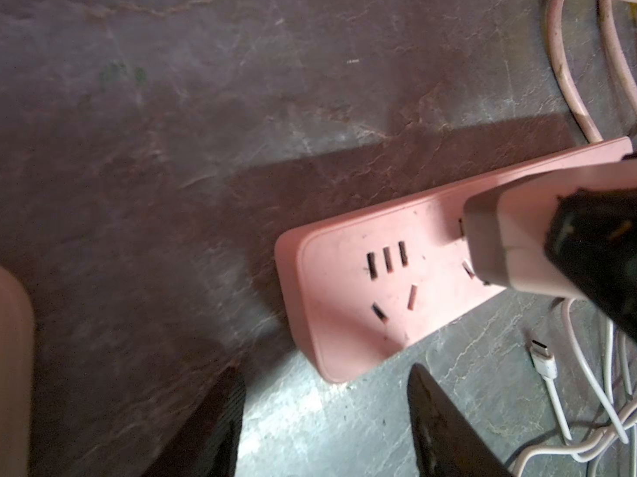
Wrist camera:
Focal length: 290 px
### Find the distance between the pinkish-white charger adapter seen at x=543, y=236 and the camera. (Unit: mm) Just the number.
71

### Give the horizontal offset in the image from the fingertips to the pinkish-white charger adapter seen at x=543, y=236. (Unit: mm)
right: 53

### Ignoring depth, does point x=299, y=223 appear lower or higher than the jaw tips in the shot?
higher

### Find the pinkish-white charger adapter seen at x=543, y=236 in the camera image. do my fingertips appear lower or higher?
lower

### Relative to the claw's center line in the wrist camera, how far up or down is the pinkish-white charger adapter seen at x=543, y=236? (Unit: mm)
up: 51

